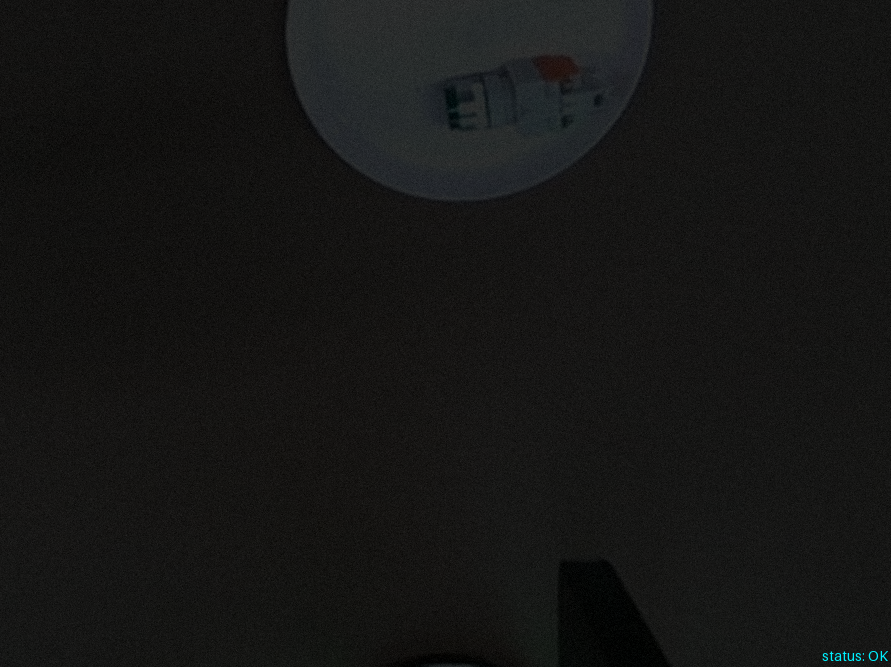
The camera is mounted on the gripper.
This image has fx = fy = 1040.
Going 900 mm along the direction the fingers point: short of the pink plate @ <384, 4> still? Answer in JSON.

{"value": false}

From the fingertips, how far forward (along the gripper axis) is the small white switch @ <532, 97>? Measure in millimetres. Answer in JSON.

{"value_mm": 361}

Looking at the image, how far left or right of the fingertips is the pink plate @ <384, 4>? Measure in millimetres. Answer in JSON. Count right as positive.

{"right_mm": 46}

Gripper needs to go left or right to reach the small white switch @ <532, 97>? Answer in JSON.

{"value": "right"}

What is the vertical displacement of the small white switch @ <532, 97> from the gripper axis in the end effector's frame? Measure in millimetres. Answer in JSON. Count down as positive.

{"down_mm": -73}

